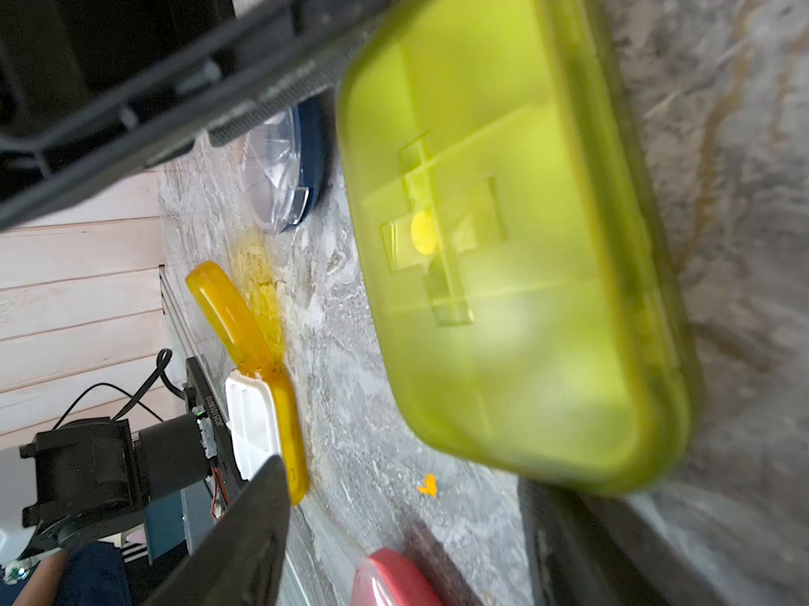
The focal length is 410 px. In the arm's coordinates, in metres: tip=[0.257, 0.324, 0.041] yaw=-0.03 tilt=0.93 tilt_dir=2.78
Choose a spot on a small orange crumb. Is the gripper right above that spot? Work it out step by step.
Small orange crumb: at (427, 484)
Spot straight below the gripper: (445, 458)
Error right in the picture ≈ -0.028 m
Error up in the picture ≈ -0.036 m
Picture right, in the arm's axes = (cos(yaw), sin(yaw)) = (cos(-0.03), sin(-0.03)) = (1.000, -0.030)
Picture up, in the arm's axes = (-sin(yaw), cos(yaw)) = (0.030, 1.000)
Move = error right × picture right + error up × picture up = -0.028 × (1.000, -0.030) + (-0.036) × (0.030, 1.000) = (-0.029, -0.035) m
Goal = tip + move = (0.257, 0.324) + (-0.029, -0.035) = (0.228, 0.289) m
Length of the move = √((-0.029)² + (-0.035)²) = 0.045 m
Lined up (within 0.02 m)? 0.045 ≥ 0.02, so no
